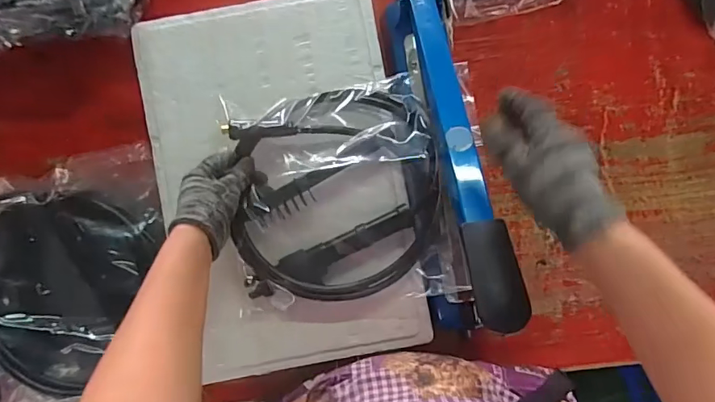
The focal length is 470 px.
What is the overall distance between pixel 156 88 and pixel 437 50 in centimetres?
32.3

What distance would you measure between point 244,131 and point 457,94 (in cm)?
22.4

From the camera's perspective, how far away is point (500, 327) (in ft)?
1.208

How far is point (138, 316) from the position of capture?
1.226 feet

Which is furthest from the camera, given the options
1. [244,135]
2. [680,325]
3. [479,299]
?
[244,135]

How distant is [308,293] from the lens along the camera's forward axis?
52.5 cm

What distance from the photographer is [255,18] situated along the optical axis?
54.7cm

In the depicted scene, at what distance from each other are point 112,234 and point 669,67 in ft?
2.371

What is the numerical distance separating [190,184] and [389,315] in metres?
0.258

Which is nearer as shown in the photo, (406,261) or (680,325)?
(680,325)

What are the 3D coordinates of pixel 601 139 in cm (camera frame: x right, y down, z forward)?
(31.5, -8.0, 61.3)

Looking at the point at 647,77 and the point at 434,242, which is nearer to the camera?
the point at 434,242

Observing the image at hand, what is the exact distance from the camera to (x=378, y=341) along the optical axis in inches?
21.38

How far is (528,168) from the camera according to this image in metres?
0.346

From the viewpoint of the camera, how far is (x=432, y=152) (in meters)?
0.513

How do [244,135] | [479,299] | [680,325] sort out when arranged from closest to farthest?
[680,325] < [479,299] < [244,135]

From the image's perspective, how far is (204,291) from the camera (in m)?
0.418

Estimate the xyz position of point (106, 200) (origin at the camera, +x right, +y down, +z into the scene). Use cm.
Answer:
(-29.9, 0.0, 56.7)

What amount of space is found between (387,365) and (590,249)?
0.234 metres

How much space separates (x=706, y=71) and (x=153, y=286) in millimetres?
694

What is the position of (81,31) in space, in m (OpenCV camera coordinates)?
(-0.338, -0.207, 0.582)

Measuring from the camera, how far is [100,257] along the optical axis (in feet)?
1.808

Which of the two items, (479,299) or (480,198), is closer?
(479,299)
